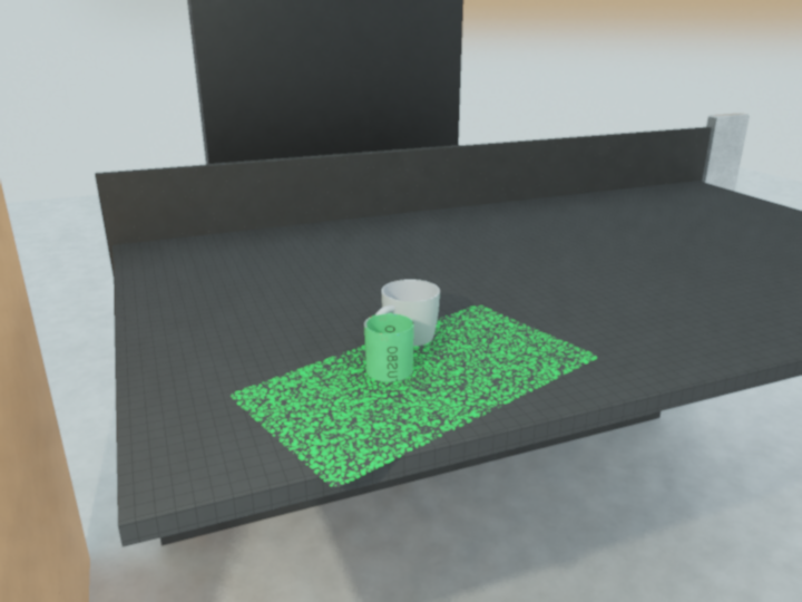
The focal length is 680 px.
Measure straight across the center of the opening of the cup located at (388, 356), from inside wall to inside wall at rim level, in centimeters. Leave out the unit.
6.0

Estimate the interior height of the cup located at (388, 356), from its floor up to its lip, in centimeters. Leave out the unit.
6.2

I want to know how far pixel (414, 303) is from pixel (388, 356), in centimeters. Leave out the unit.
10.3

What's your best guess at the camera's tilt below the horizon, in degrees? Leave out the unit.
23

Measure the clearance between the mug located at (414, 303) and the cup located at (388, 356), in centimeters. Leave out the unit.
1.1

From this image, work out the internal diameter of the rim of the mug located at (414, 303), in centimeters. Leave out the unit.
7.8

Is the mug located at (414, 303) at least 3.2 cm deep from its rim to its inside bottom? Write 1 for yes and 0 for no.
1

